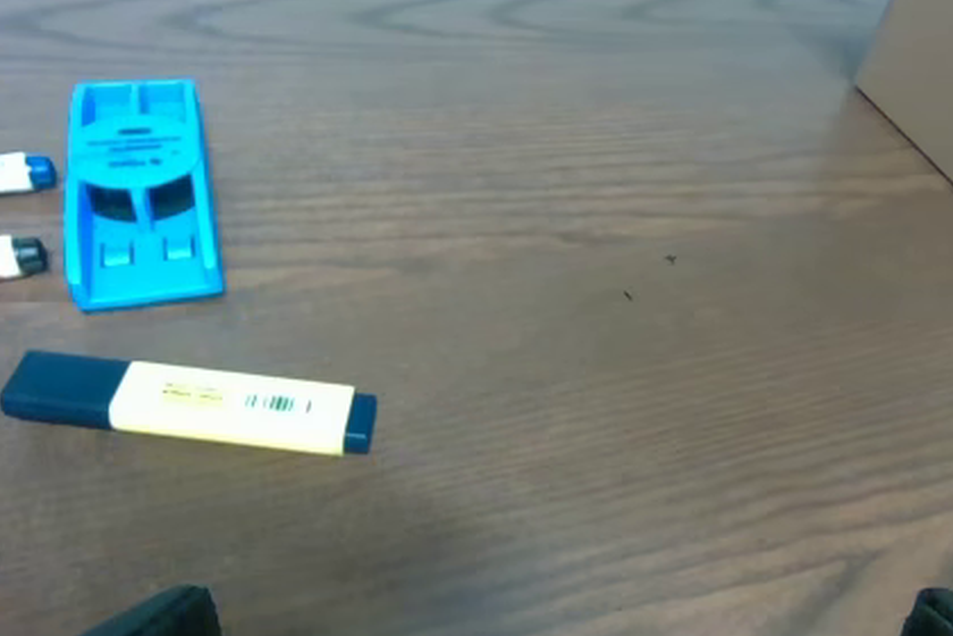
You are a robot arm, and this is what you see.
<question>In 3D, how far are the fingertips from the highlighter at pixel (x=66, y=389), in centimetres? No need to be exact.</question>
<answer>~21 cm.</answer>
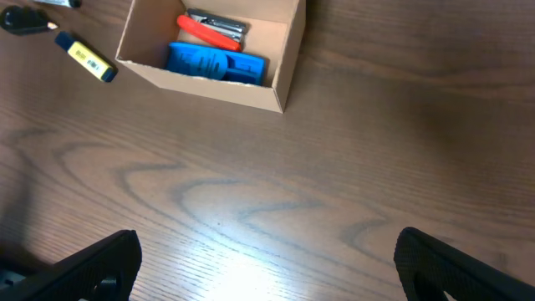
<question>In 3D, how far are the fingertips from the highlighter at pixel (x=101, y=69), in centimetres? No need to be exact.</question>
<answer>~43 cm.</answer>
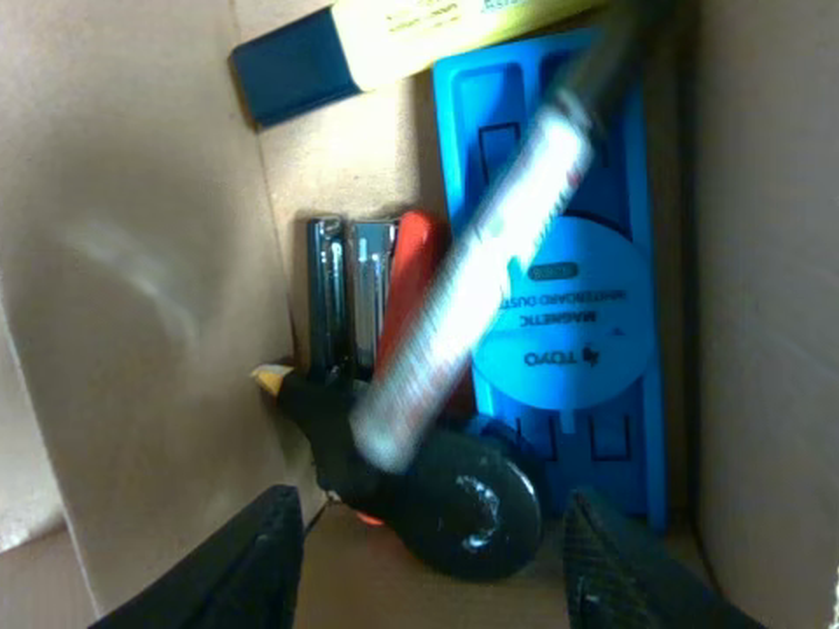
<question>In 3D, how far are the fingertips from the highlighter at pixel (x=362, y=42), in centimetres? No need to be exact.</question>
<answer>~13 cm.</answer>
